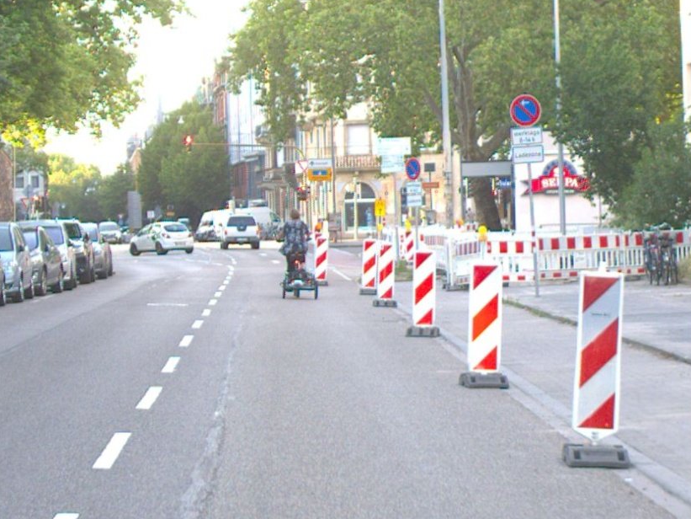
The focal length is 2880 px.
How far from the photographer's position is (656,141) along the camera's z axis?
77.7 meters

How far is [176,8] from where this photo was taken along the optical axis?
78.6m

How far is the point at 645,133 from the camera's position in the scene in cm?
7623

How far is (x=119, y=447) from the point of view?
19.8 m

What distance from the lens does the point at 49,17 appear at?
3098 inches

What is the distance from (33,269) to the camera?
56.6 meters
